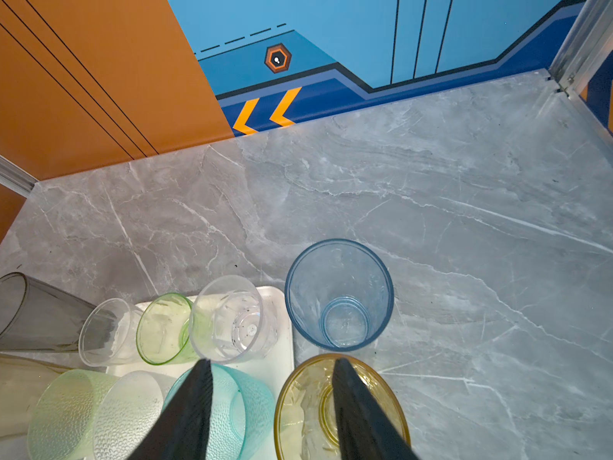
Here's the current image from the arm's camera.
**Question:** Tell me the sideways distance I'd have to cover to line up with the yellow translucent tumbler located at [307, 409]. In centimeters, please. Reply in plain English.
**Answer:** Centering the tool tip on the yellow translucent tumbler located at [307, 409] calls for a sideways translation of 2.3 cm to the right.

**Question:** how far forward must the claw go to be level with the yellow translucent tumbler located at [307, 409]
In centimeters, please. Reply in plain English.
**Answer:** The gripper's remaining advance to be level with the yellow translucent tumbler located at [307, 409] is 4.4 cm.

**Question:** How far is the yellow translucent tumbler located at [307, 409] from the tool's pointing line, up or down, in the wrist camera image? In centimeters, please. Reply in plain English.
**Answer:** In the eye-in-hand camera, the up/down gap between the gripper's aim and the yellow translucent tumbler located at [307, 409] is 10.1 cm down.

